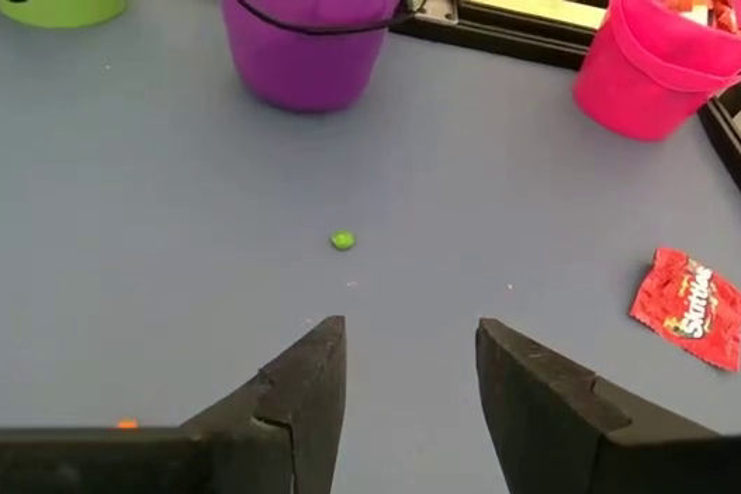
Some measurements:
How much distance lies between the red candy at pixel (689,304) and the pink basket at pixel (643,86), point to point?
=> ~206 millimetres.
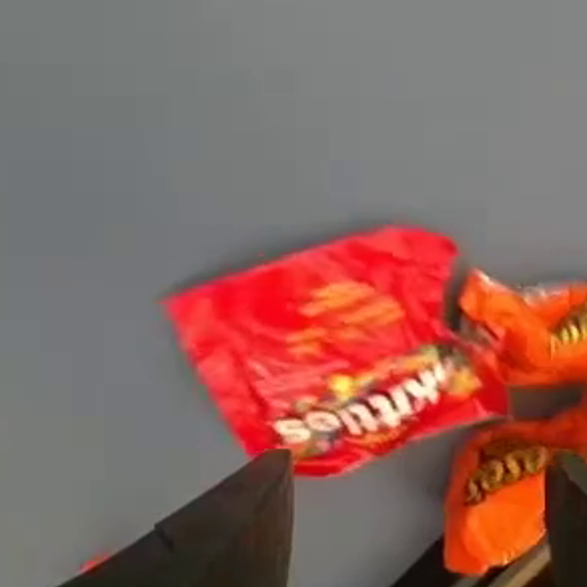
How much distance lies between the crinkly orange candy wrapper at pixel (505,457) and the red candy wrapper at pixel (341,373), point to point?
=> ~61 millimetres.
